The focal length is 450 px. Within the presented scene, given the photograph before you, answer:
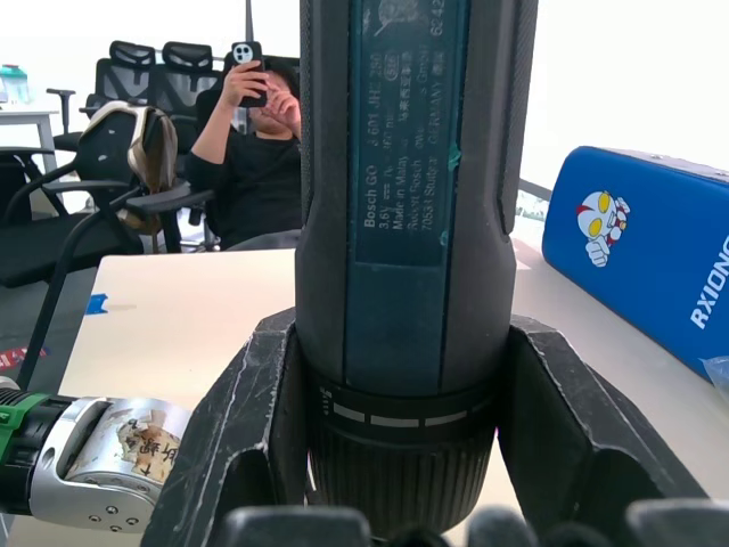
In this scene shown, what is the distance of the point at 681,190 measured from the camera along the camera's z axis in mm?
497

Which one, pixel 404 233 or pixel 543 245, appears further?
pixel 543 245

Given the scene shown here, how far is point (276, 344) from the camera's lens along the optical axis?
73 millimetres

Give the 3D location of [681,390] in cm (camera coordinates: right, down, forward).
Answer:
(31.5, 12.3, 44.7)

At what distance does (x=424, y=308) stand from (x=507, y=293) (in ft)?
0.048

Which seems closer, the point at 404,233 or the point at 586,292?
the point at 404,233

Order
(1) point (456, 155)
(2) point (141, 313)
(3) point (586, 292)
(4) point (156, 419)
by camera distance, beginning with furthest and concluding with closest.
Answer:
(3) point (586, 292) > (2) point (141, 313) > (4) point (156, 419) > (1) point (456, 155)

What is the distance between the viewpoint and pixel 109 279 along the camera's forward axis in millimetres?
519

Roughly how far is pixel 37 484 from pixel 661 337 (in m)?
0.579

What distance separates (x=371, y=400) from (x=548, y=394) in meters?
0.026

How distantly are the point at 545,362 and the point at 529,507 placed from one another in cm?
2.4

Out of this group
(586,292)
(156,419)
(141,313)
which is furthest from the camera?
(586,292)

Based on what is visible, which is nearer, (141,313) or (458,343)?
(458,343)

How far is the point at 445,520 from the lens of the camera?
83 millimetres

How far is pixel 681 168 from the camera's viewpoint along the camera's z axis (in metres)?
0.512

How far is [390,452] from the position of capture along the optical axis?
0.240 ft

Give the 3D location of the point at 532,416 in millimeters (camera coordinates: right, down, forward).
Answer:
(25, 23, 68)

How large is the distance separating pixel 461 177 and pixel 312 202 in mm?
22

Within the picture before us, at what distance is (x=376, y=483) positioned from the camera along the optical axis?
77mm

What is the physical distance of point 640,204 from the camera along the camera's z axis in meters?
0.547

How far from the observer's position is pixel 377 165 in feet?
0.203

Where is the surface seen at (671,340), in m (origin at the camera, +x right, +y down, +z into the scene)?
(0.341, 0.081, 0.499)

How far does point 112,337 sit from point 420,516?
1.401 ft
